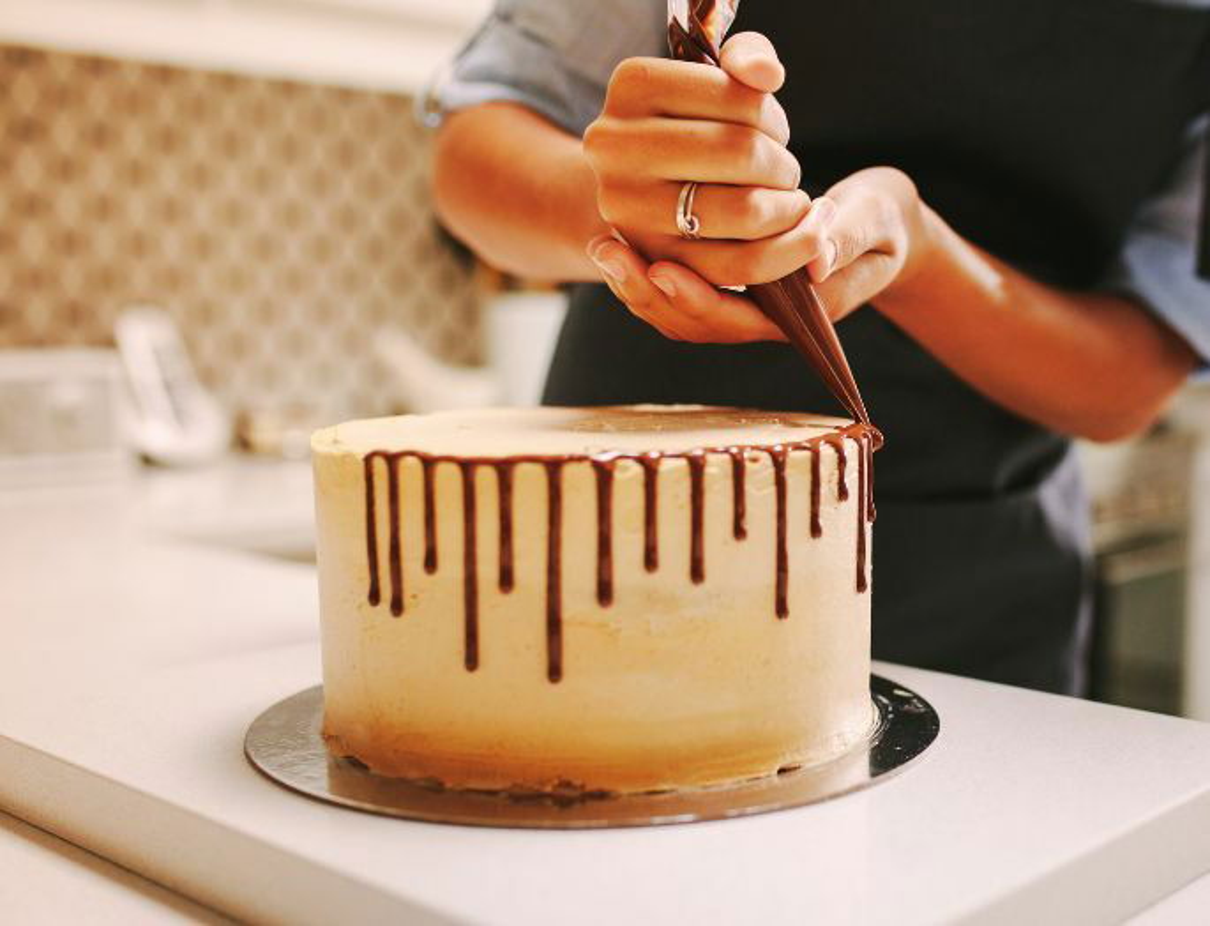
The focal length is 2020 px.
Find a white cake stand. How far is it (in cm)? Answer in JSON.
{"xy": [430, 803], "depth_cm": 72.8}
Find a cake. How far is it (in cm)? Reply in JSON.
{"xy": [594, 592], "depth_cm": 73.6}
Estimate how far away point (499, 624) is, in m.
0.74
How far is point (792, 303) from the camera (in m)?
0.81
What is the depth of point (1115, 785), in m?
0.74
